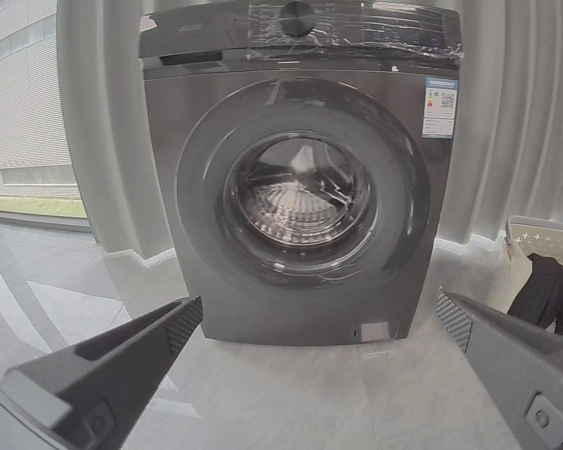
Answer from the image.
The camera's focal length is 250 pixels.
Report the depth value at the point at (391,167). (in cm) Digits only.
39.7
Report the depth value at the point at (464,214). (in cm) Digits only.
95.0
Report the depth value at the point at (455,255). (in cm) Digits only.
98.6
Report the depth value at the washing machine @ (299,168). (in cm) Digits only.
50.5
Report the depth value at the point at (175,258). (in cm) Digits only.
113.5
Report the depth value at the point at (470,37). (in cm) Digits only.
60.8
